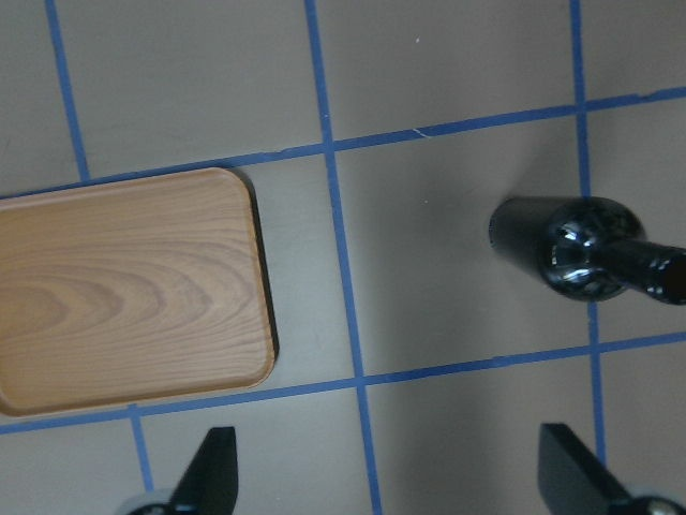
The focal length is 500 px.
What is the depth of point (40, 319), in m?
0.52
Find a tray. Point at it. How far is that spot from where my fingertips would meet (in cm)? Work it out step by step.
Where the fingertips would meet: pixel (384, 437), depth ≈ 16.0 cm
Tray: pixel (134, 299), depth ≈ 51.2 cm
Forward = object depth - fingertip depth = 51.2 - 16.0 = 35.2 cm
Right of the fingertips ≈ -23.0 cm
Down from the fingertips ≈ -1.6 cm
Total distance = √(forward² + right² + down²) = √(35.2² + (-23.0)² + (-1.6)²) = 42.1 cm
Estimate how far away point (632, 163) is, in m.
0.48
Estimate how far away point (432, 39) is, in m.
0.47
